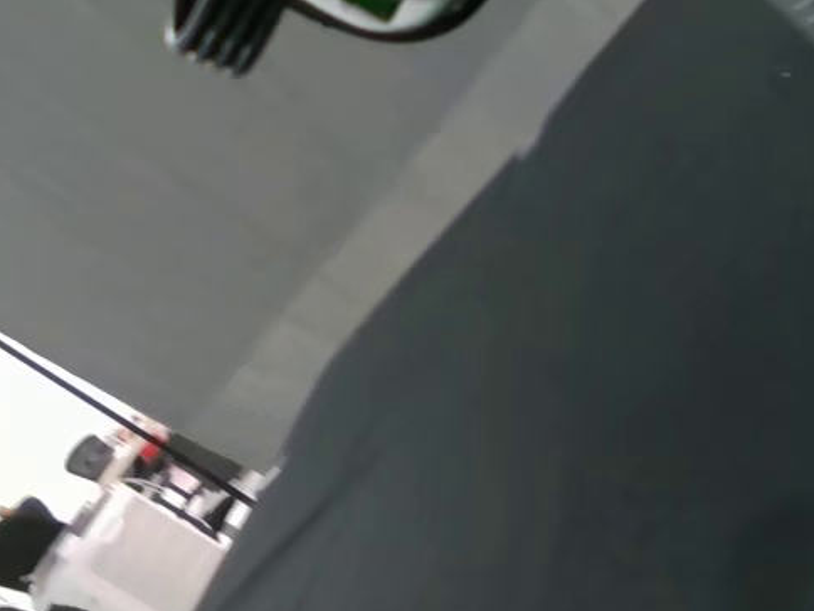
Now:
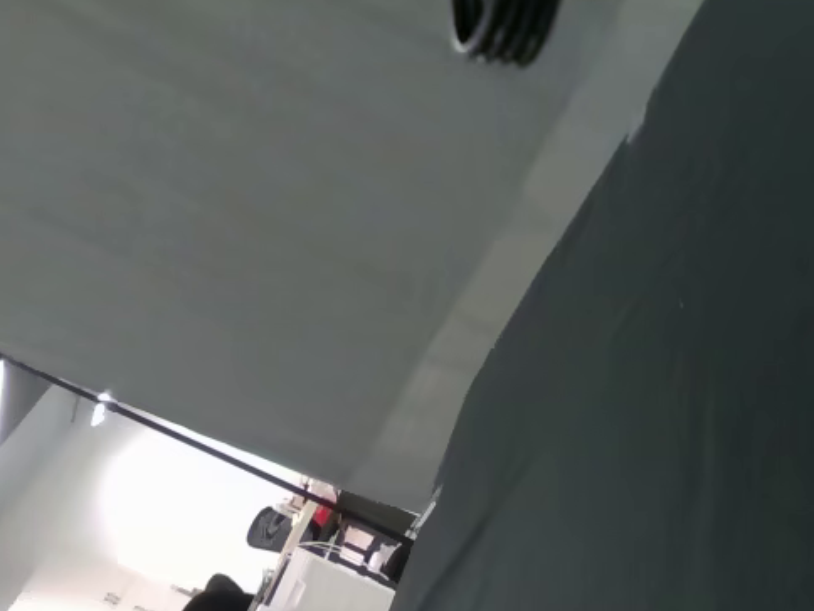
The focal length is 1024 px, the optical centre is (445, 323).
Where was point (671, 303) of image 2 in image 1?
[541, 336]
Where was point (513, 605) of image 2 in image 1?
[348, 589]
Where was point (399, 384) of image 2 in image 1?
[255, 338]
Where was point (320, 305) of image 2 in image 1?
[188, 246]
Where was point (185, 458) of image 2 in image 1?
[13, 372]
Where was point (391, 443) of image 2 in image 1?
[236, 395]
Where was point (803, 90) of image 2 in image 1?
[689, 168]
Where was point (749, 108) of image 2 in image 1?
[639, 168]
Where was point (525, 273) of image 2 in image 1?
[399, 252]
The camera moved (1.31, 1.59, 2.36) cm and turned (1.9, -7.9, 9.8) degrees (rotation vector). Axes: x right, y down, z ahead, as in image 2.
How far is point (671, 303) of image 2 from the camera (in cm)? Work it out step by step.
In image 1: (541, 336)
Lens distortion: small
With the camera's turn undone = (541, 336) rotated by (-1.9, 7.9, -9.8) degrees = (689, 341)
Disparity in y = 341 - 303 = 38 px
Pixels from centre = 341 - 323 = 18 px
Depth = (focal length × move down - pixels from centre × move ahead) / disparity = (1024 × 1.59 - 18 × 2.36) / 38 = (1628.16 - 42.48) / 38 = 1585.68 / 38 = 41.7 cm
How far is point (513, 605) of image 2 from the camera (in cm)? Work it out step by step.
In image 1: (348, 589)
Lens distortion: small
With the camera's turn undone = (348, 589) rotated by (-1.9, 7.9, -9.8) degrees = (539, 626)
Disparity in x = 539 - 513 = 26 px
Pixels from centre = 539 - 445 = 94 px
Depth = (focal length × move right - pixels from centre × move ahead) / disparity = (1024 × 1.31 - 94 × 2.36) / 26 = (1341.44 - 221.84) / 26 = 1119.6 / 26 = 43.1 cm
